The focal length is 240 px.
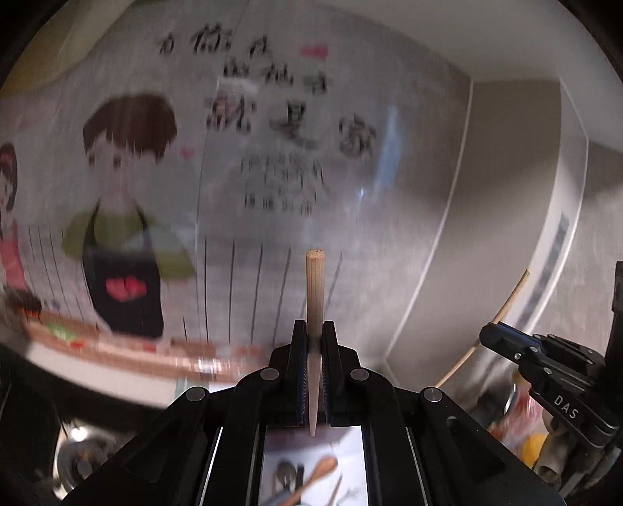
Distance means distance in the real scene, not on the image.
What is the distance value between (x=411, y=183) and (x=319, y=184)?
0.499 ft

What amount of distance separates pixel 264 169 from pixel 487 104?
0.39 m

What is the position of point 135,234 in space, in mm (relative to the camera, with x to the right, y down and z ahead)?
(-254, -41, 275)

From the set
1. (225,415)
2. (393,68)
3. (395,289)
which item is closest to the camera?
(225,415)

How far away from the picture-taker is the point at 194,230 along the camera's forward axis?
0.30m

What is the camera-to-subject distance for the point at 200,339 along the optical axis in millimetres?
377

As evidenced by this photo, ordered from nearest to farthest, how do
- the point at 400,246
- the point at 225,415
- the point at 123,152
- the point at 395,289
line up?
the point at 225,415
the point at 123,152
the point at 400,246
the point at 395,289

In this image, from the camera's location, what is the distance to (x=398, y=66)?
0.25m

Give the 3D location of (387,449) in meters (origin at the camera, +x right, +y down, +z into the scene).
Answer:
(0.020, 0.049, 0.047)

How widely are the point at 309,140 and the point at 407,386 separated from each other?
48.5 cm

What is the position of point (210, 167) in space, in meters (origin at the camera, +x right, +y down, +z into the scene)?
(-0.129, -0.121, 0.267)

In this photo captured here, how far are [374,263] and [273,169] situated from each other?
0.721 ft

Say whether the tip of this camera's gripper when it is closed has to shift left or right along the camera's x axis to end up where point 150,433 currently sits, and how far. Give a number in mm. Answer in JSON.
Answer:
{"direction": "left", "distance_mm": 47}

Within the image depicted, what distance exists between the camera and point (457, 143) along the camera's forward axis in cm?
32.6

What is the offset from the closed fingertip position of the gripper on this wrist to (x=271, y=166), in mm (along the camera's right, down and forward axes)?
(-52, -158, 155)

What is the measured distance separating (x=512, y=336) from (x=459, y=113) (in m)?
0.38

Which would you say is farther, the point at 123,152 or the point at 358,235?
the point at 358,235

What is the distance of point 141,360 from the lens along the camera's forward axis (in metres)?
0.36

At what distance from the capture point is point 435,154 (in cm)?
32.8

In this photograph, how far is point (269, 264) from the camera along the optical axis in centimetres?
34.7

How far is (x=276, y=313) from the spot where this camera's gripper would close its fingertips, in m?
0.27

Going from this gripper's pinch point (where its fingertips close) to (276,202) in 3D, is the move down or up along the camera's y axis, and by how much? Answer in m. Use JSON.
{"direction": "up", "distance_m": 0.115}

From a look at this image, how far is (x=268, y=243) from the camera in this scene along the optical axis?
33.2 centimetres

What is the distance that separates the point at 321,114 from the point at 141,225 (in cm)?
28.8

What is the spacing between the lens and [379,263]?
15.47 inches

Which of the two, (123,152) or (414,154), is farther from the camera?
(414,154)
